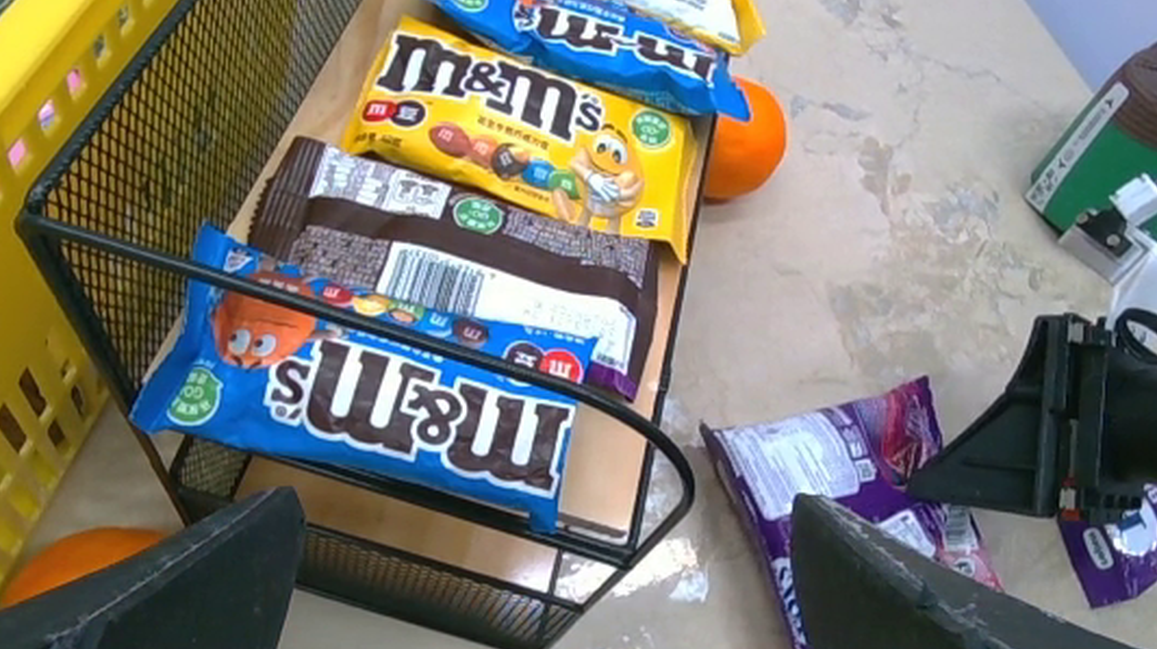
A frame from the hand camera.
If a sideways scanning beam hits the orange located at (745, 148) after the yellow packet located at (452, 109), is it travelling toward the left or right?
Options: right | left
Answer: right
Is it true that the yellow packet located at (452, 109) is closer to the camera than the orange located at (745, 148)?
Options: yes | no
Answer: yes
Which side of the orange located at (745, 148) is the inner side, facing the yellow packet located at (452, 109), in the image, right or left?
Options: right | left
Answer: left
